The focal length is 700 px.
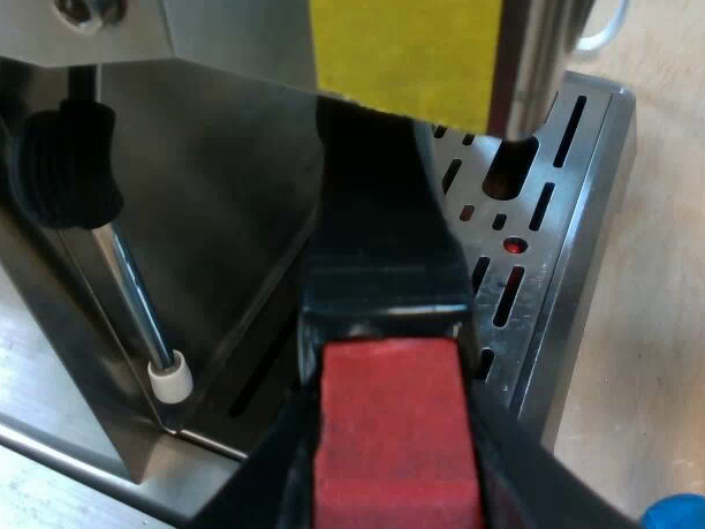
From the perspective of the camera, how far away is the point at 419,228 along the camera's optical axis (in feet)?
0.369

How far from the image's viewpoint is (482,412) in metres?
0.102

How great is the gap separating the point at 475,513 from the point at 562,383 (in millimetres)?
210

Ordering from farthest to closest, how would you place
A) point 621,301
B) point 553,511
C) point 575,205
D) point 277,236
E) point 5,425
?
point 621,301 > point 575,205 > point 277,236 > point 5,425 > point 553,511

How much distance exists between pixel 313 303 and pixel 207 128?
13.8 centimetres

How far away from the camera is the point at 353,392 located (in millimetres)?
92

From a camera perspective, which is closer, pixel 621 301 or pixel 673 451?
pixel 673 451

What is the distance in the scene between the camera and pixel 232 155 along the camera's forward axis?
0.795 ft

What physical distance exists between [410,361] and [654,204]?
37.3 centimetres

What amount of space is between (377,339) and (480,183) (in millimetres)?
261

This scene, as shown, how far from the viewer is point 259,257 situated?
0.289 m

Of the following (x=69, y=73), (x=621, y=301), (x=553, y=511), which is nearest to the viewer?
(x=553, y=511)

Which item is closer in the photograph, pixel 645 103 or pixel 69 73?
pixel 69 73

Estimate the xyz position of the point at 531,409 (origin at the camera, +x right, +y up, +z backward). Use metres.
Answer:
(0.067, -0.054, -0.260)

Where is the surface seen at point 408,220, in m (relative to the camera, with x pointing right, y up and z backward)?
(0.009, 0.007, -0.114)

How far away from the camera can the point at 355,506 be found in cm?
8.2

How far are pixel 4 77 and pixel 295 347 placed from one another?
157 mm

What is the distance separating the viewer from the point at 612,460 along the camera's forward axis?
0.304 meters

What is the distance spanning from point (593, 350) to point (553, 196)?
7.9 centimetres

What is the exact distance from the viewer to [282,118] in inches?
10.71

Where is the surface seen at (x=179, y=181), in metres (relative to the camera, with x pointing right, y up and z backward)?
(-0.053, 0.025, -0.216)

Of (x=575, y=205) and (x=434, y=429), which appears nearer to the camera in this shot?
(x=434, y=429)

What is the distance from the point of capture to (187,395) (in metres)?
0.236
